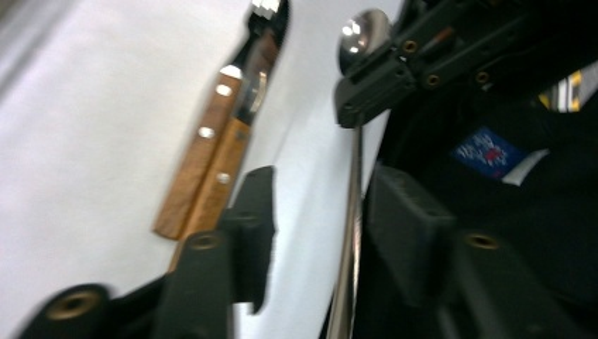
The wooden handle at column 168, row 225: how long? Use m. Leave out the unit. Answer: 0.097
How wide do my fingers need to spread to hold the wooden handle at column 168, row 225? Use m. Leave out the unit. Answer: 0.015
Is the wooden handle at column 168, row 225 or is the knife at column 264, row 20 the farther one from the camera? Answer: knife
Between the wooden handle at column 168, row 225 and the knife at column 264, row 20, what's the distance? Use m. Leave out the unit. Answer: 0.148
